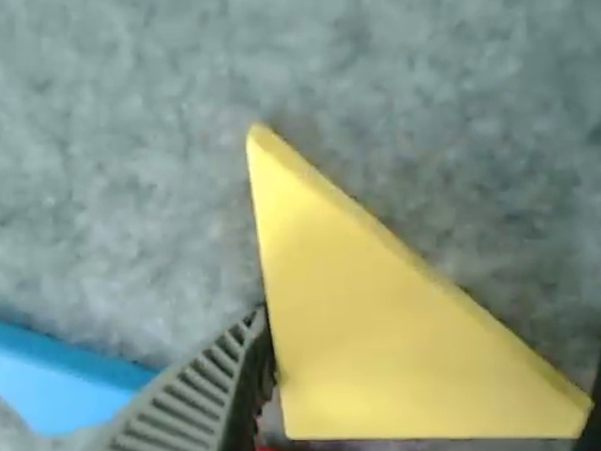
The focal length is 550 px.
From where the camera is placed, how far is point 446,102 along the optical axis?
85 mm

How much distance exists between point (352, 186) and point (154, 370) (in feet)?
0.198

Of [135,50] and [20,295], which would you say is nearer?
[135,50]

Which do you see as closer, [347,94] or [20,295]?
[347,94]

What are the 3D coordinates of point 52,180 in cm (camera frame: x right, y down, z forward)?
(-4.2, -0.8, 9.7)

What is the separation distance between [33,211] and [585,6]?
0.093m

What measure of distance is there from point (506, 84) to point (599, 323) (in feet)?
0.172

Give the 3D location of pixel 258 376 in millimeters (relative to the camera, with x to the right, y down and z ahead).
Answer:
(-8, 29, 107)

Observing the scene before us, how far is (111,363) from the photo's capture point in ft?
0.383

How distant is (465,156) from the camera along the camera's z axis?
0.291 feet

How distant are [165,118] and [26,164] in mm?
26

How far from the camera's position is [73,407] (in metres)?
0.119

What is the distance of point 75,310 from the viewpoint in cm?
11.1

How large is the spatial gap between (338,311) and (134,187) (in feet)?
0.139

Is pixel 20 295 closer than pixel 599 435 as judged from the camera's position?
No

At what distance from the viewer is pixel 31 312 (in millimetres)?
112

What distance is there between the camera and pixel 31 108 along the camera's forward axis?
0.297 ft

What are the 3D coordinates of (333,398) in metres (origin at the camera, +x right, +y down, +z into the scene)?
(0.007, 0.036, 0.115)

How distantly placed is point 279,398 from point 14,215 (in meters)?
0.064

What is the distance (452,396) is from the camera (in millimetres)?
110

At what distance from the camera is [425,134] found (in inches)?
3.44
